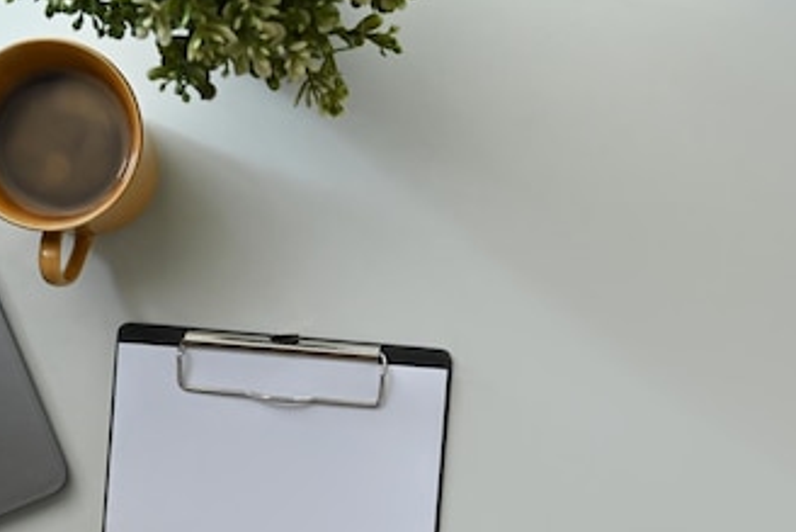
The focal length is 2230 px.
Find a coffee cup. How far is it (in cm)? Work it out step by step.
Location: (54, 146)
Opposite edges: (15, 44), (81, 273)
Apparent span = sqrt((81 - 15)**2 + (273 - 44)**2) = 238 px
Actual span ~ 10.4 cm
Distance from the camera = focal length * actual span / apparent span = 2230 * 10.4 / 238 = 97.4 cm
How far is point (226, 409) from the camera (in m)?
1.006
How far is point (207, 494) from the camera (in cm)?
100.6
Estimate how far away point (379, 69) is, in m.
1.012
